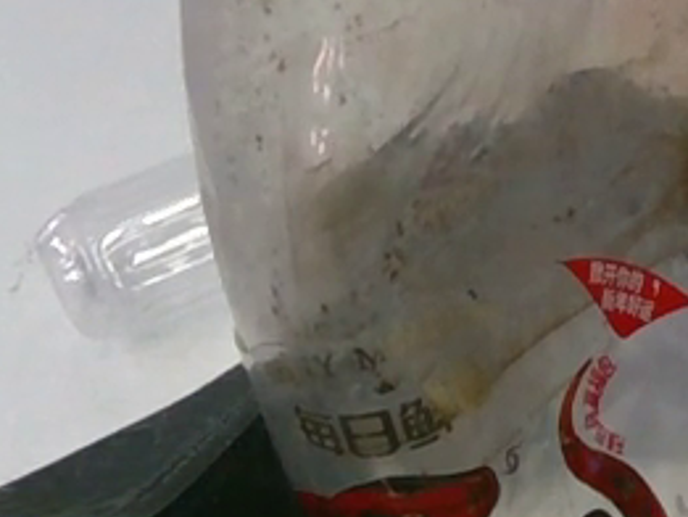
In this picture, how far from the camera is the point at <235, 59> in m? No need to be exact. Return JSON.
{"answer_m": 0.10}

Measure the straight-line distance from the point at <135, 441> to the point at <235, 59>. (Unit: m) No need to be exact. Return JSON.
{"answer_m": 0.04}

Distance of the point at <383, 17> from the lens in m? No need to be exact. Return JSON.
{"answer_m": 0.09}

How far off is the point at <291, 452> from whoever took this picture in m? No need to be exact. Return JSON.
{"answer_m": 0.11}

The point at <684, 410> is how far from the camera in m? No need to be exact. Return JSON.
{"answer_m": 0.11}

Depth to the point at <143, 59>, please. (Unit: m) No need to be exact. Return JSON.
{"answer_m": 0.63}

